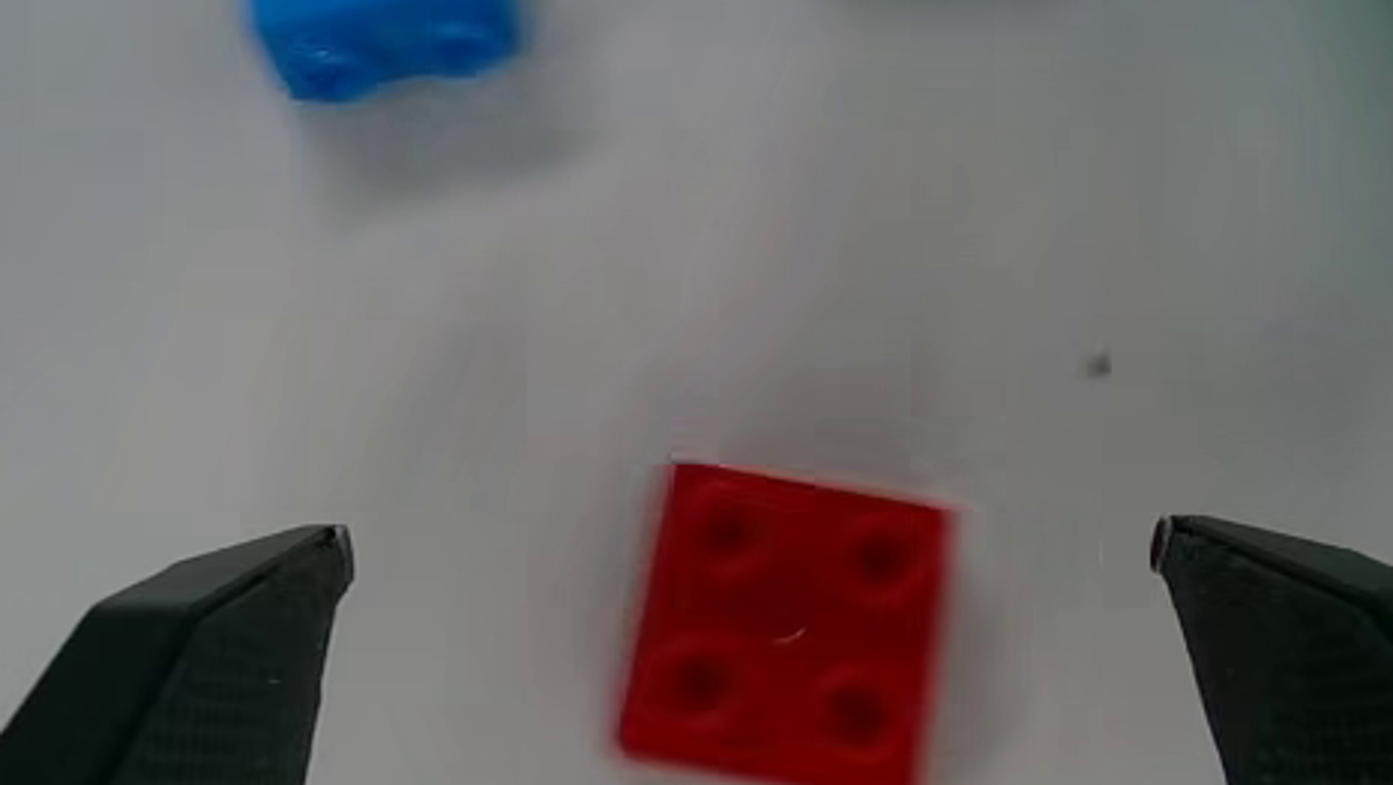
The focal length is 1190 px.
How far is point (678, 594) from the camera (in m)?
0.121
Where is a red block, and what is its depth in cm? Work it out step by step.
Location: (795, 597)
Edge pixels: (764, 779), (819, 488)
Size in pixels = sqrt((819 - 764)^2 + (779 - 488)^2) = 296 px
Physical size ≈ 3.0 cm
Depth = focal length * physical size / size in pixels = 1190 * 3.0 / 296 = 12.1 cm
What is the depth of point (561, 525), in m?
0.135
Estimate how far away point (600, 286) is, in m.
0.145
